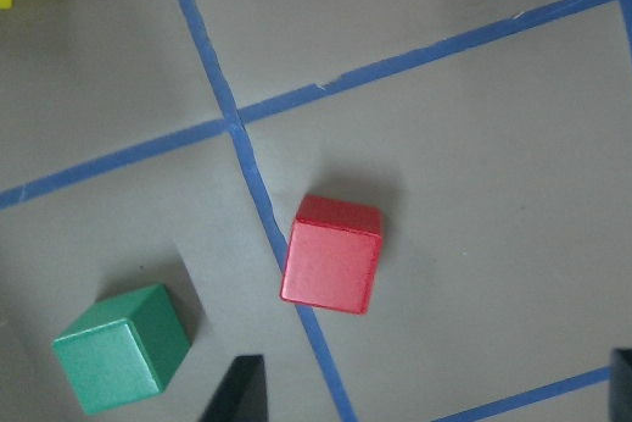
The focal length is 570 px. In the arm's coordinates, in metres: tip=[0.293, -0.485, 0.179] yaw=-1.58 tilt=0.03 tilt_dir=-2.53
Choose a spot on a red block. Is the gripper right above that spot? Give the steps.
Red block: at (336, 234)
Where the gripper would land: (406, 208)
Error right in the image: about -0.039 m
Error up in the image: about -0.001 m
Image right, in the arm's axes = (cos(yaw), sin(yaw)) = (cos(-1.58), sin(-1.58)) = (-0.009, -1.000)
Image up, in the arm's axes = (-sin(yaw), cos(yaw)) = (1.000, -0.009)
Move = error right * image right + error up * image up = -0.039 * (-0.009, -1.000) + (-0.001) * (1.000, -0.009) = (-0.001, 0.039) m
New position = tip + move = (0.293, -0.485) + (-0.001, 0.039) = (0.292, -0.446) m
Distance to move = sqrt((-0.001)^2 + 0.039^2) = 0.039 m
Lined up (within 0.02 m)? 0.039 >= 0.02, so no
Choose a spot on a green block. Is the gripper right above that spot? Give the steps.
Green block: at (119, 353)
Where the gripper would land: (406, 208)
Error right in the image: about -0.161 m
Error up in the image: about -0.066 m
Image right, in the arm's axes = (cos(yaw), sin(yaw)) = (cos(-1.58), sin(-1.58)) = (-0.009, -1.000)
Image up, in the arm's axes = (-sin(yaw), cos(yaw)) = (1.000, -0.009)
Move = error right * image right + error up * image up = -0.161 * (-0.009, -1.000) + (-0.066) * (1.000, -0.009) = (-0.065, 0.162) m
New position = tip + move = (0.293, -0.485) + (-0.065, 0.162) = (0.228, -0.323) m
Distance to move = sqrt((-0.065)^2 + 0.162^2) = 0.175 m
Lined up (within 0.02 m)? 0.175 >= 0.02, so no
